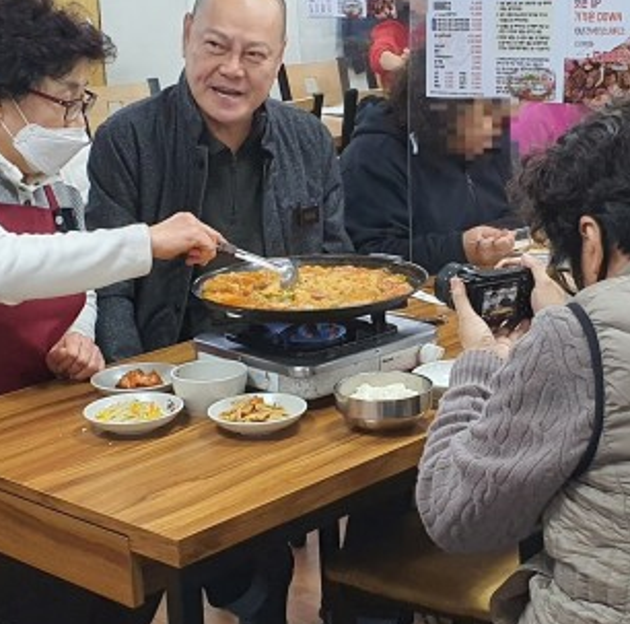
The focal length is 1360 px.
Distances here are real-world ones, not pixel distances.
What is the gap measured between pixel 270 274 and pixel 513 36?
2.41ft

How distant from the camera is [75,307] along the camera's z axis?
2272 millimetres

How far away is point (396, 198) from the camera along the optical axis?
9.51 ft

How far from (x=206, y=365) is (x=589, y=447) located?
2.94 feet

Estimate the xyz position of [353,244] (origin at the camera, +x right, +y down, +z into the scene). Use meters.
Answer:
(0.08, -0.14, 2.88)

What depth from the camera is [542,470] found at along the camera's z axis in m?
1.32

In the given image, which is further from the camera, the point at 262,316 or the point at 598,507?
the point at 262,316

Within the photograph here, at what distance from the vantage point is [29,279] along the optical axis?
6.50 ft

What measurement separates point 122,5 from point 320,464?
548 cm

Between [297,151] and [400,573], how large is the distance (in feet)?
2.95

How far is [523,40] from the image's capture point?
2562 mm

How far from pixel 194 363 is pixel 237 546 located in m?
0.49

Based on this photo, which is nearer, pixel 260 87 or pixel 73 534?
pixel 73 534

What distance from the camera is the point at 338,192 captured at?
2713 millimetres

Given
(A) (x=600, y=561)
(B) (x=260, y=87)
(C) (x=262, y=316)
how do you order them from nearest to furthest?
(A) (x=600, y=561) → (C) (x=262, y=316) → (B) (x=260, y=87)

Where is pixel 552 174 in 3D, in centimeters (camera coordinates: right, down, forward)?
(26, -15, 147)

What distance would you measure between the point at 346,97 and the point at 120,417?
3.64 metres

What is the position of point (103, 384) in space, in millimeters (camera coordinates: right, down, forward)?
(-318, 108, 2092)

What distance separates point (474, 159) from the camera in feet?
8.82

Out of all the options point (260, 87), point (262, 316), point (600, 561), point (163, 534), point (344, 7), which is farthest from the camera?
point (344, 7)

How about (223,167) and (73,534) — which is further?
(223,167)

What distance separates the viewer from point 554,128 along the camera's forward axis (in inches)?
101

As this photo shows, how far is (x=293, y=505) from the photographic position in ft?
5.57
